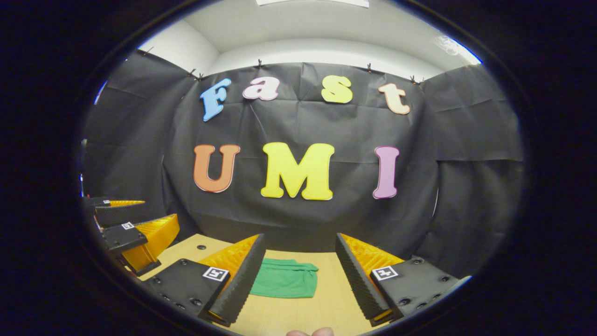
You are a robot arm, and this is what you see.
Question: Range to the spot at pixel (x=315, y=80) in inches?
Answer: 29.9 inches

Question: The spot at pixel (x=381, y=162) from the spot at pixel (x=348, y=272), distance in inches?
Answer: 28.7 inches

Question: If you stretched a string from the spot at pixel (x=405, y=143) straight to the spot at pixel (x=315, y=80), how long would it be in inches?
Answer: 27.1 inches

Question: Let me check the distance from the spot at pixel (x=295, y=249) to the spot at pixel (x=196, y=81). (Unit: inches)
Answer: 60.0 inches

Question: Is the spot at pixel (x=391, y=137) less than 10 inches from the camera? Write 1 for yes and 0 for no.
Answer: 0

